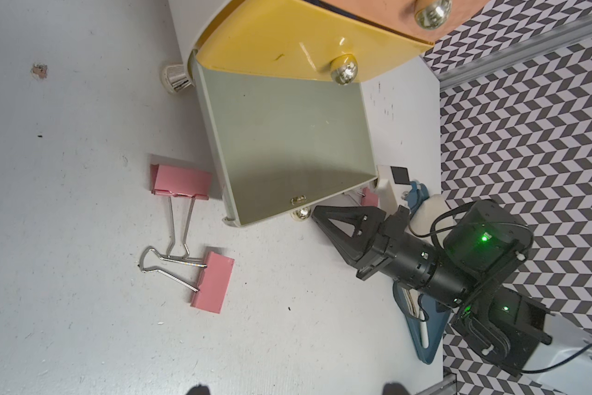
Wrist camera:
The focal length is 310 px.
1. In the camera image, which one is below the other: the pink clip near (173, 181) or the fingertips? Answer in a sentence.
In the camera image, the fingertips are below the pink clip near (173, 181).
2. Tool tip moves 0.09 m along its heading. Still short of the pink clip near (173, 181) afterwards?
yes
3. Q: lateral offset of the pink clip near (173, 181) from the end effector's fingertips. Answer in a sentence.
The lateral offset of the pink clip near (173, 181) from the gripper fingertips is 9.7 cm left.
